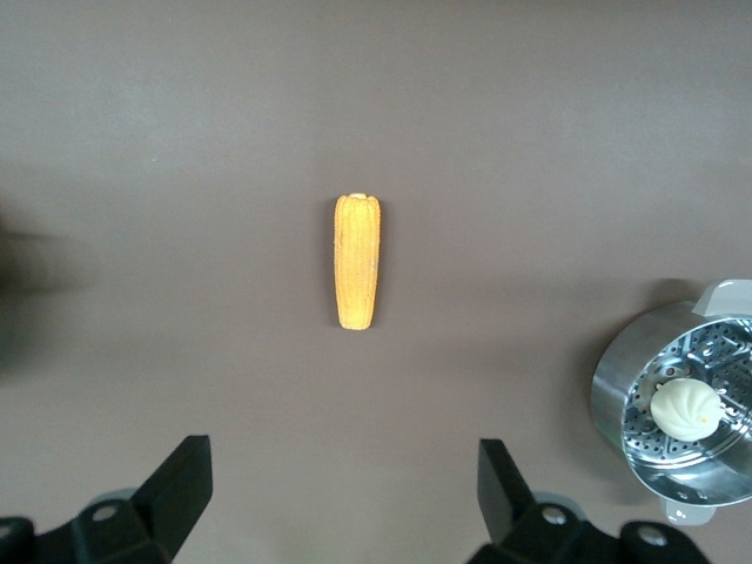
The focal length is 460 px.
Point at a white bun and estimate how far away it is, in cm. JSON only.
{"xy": [687, 408], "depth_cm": 55.2}
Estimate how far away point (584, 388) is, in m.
0.59
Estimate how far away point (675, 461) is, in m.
0.62
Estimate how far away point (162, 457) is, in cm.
59.5
